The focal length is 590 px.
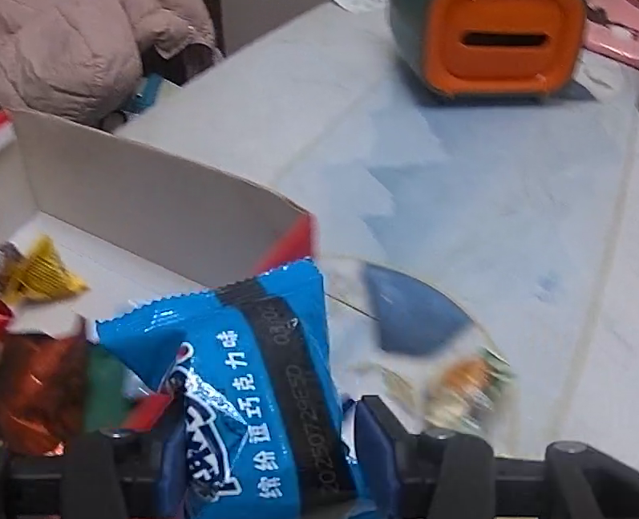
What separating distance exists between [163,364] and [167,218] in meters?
0.282

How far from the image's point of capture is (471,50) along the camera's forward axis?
56.6cm

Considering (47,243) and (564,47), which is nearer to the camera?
(47,243)

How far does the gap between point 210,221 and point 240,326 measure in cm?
25.4

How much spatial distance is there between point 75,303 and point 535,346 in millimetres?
333

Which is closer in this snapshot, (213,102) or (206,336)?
(206,336)

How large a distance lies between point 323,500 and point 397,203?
1.304 ft

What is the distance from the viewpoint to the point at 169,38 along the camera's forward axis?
105.7cm

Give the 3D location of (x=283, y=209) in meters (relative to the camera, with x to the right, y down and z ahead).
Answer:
(-0.020, -0.028, 0.339)

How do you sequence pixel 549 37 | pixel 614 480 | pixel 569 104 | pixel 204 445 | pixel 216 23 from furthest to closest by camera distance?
pixel 216 23
pixel 569 104
pixel 549 37
pixel 204 445
pixel 614 480

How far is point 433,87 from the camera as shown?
0.586 m

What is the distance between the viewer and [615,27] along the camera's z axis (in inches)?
30.74

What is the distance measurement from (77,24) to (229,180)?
0.780 metres

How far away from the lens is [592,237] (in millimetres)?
475

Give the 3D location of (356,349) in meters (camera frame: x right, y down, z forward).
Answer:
(0.025, 0.060, 0.396)

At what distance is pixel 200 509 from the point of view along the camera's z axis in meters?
0.118

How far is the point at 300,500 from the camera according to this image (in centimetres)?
12.0

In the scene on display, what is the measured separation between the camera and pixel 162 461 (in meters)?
0.099

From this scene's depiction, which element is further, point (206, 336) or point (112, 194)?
point (112, 194)

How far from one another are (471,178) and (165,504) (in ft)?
1.565

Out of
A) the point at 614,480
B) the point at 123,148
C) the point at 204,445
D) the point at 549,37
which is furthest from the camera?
the point at 549,37

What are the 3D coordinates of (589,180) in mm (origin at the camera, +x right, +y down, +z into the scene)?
(262, -77, 533)

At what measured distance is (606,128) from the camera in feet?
1.971
